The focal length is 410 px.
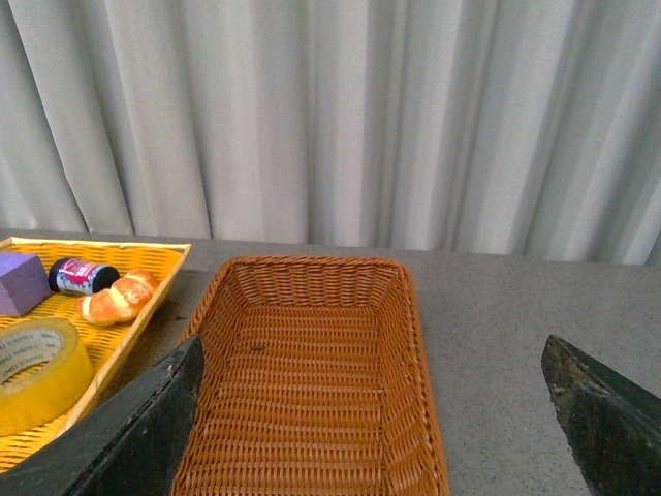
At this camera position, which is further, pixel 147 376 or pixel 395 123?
pixel 395 123

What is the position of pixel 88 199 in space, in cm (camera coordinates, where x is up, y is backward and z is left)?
(9.0, -69.0, 41.0)

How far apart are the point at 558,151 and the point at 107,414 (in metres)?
0.719

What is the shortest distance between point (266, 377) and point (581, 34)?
1.968ft

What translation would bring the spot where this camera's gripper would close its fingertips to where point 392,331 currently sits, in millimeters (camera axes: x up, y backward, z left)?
(-65, -361, -61)

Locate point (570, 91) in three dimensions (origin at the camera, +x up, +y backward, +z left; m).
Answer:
(0.235, -0.592, -0.348)

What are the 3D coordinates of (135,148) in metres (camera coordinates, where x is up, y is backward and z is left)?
(0.161, -0.627, 0.300)

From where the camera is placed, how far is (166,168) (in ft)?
2.133

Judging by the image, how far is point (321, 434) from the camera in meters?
0.374

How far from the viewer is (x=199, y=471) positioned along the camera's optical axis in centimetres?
34.0

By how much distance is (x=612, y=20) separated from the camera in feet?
1.768

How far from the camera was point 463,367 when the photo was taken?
0.464m

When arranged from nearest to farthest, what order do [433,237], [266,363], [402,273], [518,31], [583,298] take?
[266,363] → [402,273] → [518,31] → [583,298] → [433,237]

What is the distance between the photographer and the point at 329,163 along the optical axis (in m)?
0.661

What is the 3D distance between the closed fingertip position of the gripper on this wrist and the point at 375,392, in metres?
0.340

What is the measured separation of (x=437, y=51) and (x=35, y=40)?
1.789 ft

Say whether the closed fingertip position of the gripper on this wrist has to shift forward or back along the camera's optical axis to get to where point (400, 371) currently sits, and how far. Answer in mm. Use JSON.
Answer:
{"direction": "forward", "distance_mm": 300}

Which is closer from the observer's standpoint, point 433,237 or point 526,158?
point 526,158

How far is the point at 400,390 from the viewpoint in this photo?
38.4 centimetres

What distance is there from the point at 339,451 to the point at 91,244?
456 millimetres

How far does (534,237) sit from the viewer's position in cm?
71.2

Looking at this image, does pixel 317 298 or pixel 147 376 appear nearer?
pixel 147 376

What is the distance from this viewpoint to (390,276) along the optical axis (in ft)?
1.712

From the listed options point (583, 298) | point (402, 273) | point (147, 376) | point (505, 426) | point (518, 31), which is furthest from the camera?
point (583, 298)

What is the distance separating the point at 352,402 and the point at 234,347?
5.98 inches

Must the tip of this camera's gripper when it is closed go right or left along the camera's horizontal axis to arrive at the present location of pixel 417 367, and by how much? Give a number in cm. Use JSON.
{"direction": "right", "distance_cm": 7.2}

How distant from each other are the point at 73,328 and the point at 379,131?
481 mm
